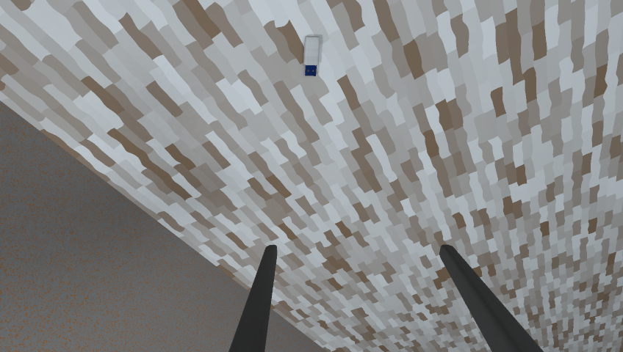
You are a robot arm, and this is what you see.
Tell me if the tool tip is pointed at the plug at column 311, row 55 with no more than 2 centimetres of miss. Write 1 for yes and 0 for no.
0
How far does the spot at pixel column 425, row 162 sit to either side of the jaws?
right: 14.5 centimetres
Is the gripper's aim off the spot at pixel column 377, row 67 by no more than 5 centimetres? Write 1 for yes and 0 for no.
0
